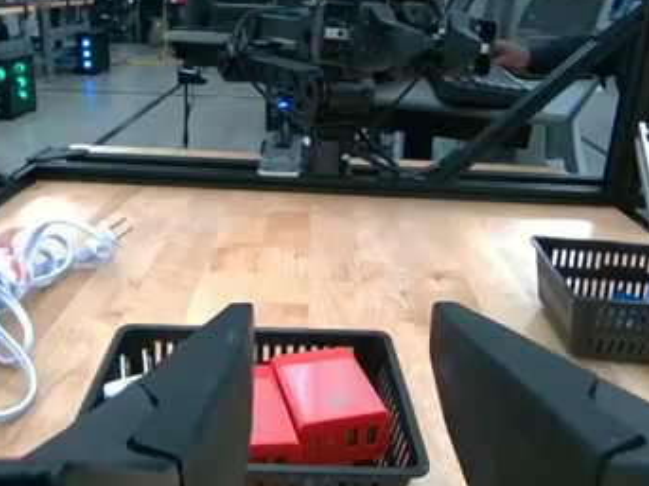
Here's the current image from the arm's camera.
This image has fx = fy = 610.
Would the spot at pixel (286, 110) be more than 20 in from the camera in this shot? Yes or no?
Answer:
yes
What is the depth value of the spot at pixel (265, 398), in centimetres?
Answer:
I'd estimate 29.7 cm.
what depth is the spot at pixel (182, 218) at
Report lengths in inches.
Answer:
Looks like 26.4 in.
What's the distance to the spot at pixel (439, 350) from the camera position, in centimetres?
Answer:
10.2 cm, roughly.
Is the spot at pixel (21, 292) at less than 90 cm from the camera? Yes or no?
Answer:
yes
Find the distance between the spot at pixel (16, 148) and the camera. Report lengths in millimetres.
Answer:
Approximately 3707 mm.
